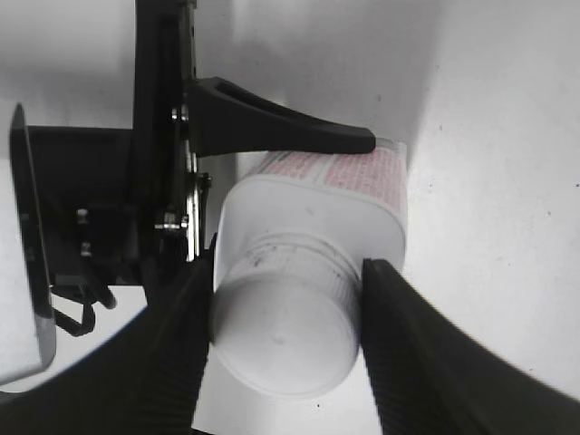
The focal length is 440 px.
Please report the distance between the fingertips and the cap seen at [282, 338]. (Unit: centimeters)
1.7
